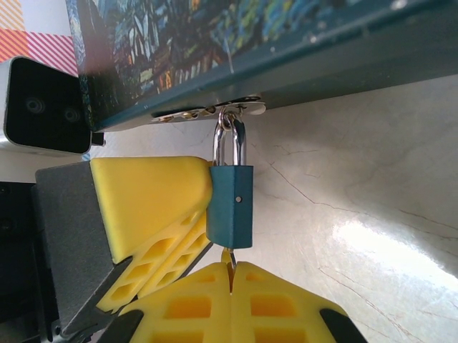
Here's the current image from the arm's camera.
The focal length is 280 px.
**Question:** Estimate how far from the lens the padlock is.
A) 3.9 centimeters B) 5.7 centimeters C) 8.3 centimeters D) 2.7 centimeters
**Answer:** C) 8.3 centimeters

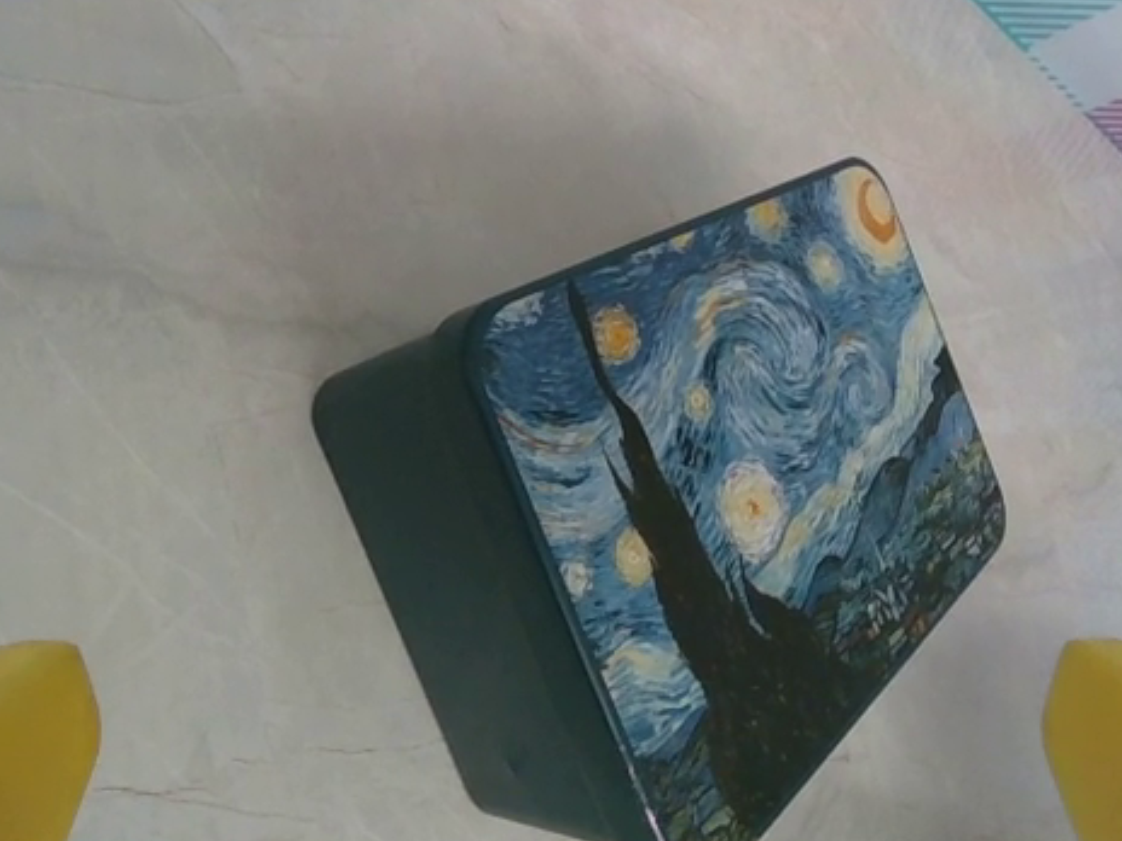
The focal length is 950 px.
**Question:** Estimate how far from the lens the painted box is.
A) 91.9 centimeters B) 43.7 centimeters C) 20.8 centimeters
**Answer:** C) 20.8 centimeters

